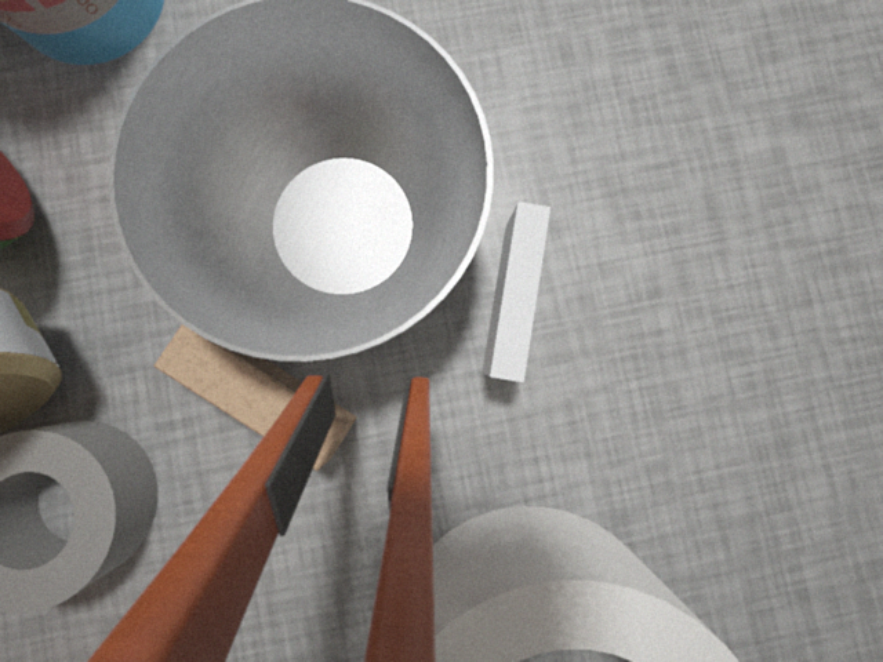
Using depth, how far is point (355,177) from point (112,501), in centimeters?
14 cm
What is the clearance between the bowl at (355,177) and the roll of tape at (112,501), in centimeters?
7 cm
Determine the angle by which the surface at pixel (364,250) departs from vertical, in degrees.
90 degrees
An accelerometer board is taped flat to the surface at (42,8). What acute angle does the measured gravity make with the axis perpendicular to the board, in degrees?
90 degrees
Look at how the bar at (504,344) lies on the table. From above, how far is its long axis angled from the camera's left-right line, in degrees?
80 degrees
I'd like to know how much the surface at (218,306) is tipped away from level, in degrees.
68 degrees
